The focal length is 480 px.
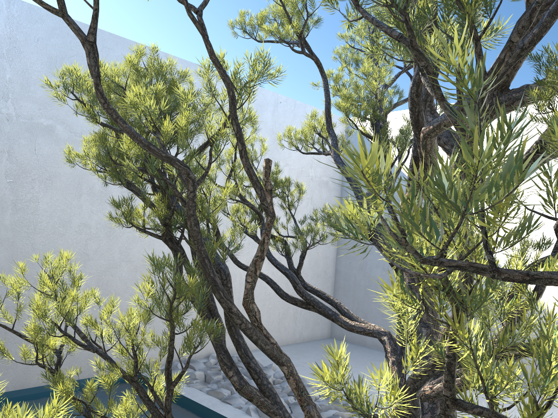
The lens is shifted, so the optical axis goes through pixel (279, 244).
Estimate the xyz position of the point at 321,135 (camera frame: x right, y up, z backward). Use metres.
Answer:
(0.18, 0.46, -2.03)

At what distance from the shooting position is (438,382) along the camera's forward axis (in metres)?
1.34

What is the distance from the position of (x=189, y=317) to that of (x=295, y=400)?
1.38 m

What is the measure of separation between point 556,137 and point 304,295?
156cm

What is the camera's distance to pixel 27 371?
11.6 ft

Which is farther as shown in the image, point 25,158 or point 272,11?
point 25,158

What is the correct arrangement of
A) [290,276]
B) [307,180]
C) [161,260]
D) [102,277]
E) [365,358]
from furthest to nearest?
[307,180], [365,358], [102,277], [290,276], [161,260]

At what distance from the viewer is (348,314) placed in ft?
6.38

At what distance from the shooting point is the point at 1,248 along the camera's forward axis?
335 cm

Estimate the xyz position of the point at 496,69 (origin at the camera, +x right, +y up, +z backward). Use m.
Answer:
(0.28, 0.23, -0.63)

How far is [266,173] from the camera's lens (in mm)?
1031

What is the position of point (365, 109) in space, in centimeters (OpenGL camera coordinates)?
(37, 58, -209)

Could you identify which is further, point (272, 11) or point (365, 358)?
point (365, 358)

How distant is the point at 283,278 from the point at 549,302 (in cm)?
261

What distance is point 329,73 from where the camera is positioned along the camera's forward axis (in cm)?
219

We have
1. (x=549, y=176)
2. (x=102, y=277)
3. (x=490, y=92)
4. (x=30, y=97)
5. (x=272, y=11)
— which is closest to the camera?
(x=549, y=176)

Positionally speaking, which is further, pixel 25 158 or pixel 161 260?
pixel 25 158

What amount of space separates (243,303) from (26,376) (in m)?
3.13

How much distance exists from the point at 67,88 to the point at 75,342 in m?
0.64

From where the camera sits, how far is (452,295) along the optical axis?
0.42 meters

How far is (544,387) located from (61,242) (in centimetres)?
375

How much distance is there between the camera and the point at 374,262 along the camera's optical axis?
565 cm

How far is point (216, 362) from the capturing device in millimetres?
4456
